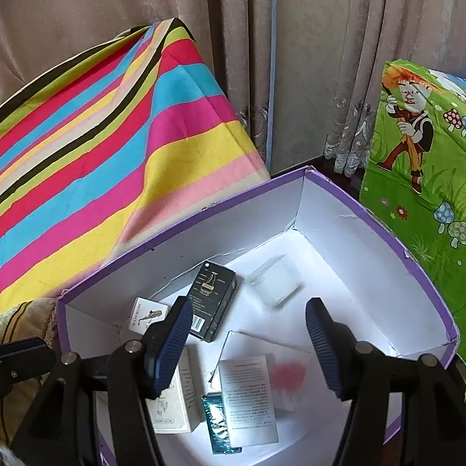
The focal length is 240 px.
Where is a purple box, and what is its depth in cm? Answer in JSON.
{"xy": [415, 264], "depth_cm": 17.0}
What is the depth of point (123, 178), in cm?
23.1
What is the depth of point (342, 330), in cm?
8.3
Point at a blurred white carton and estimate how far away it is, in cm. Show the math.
Pixel: (277, 284)
Endpoints: (258, 296), (295, 267)
Size in the image = sqrt((295 - 258)**2 + (296 - 267)**2) = 47 px
True size ~ 5.9 cm
Distance = focal length * true size / size in the image = 240 * 5.9 / 47 = 30.1 cm
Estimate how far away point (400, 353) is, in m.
0.220
